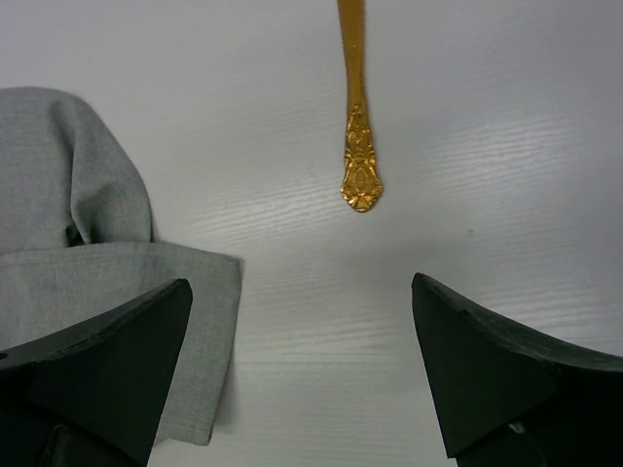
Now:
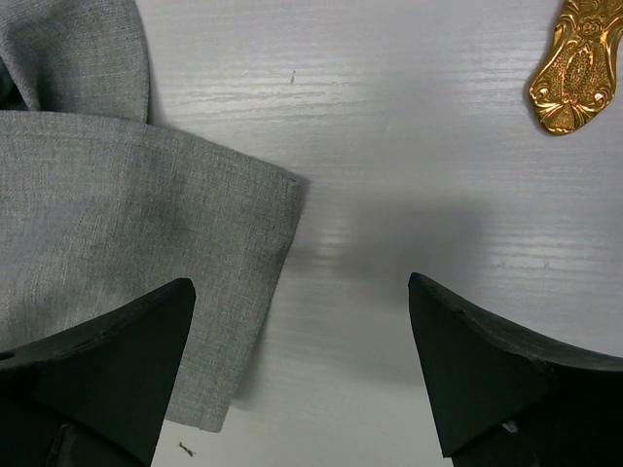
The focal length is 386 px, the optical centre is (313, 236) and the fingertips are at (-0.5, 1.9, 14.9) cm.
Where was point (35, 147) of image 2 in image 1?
[88, 265]
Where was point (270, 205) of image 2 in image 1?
[223, 279]
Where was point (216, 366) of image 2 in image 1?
[201, 393]
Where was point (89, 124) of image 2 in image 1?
[117, 247]
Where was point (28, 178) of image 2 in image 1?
[84, 284]
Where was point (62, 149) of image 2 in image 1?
[103, 263]
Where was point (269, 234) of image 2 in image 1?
[226, 297]
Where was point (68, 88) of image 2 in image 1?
[107, 229]
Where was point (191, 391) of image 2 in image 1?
[185, 413]
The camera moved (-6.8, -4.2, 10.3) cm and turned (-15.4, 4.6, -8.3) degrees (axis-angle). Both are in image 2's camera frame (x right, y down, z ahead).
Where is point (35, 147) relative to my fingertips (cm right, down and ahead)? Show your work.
In image 1: (88, 265)
Lens distortion: small
Without the rotation = (88, 265) rotated by (15.4, -4.6, 8.3) degrees = (43, 121)
Parallax in y = 121 - 147 = -26 px
Pixels from centre = 121 - 236 = -115 px
Depth = (focal length × move down - pixels from centre × move ahead) / parallax = (386 × (-4.2) - (-115) × 10.3) / (-26) = (-1621.2 - (-1184.5)) / (-26) = -436.7 / (-26) = 16.8 cm
Right of the camera ≈ -12.3 cm
Down from the camera ≈ -4.0 cm
Offset = (right, down, depth) - fingertips = (-12.3, -4.0, 16.8) - (-0.5, 1.9, 14.9) = (-11.8, -5.9, 1.9) cm
Between the fingers? no
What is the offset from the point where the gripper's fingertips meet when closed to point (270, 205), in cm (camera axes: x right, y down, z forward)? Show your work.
In image 1: (223, 279)
Lens distortion: small
Without the rotation = (223, 279) rotated by (15.4, -4.6, 8.3) degrees = (191, 158)
Parallax in x = 191 - 270 = -79 px
Pixels from centre = 191 - 313 = -122 px
Depth = (focal length × move right - pixels from centre × move ahead) / parallax = (386 × (-6.8) - (-122) × 10.3) / (-79) = (-2624.8 - (-1256.6)) / (-79) = -1368.2 / (-79) = 17.3 cm
Right of the camera = (x - centre x) × depth / focal length = (270 - 313) × 17.3 / 386 = -1.9 cm
Down from the camera = (y - centre y) × depth / focal length = (205 - 236) × 17.3 / 386 = -1.4 cm
Offset = (right, down, depth) - fingertips = (-1.9, -1.4, 17.3) - (-0.5, 1.9, 14.9) = (-1.4, -3.3, 2.4) cm
Between the fingers? no
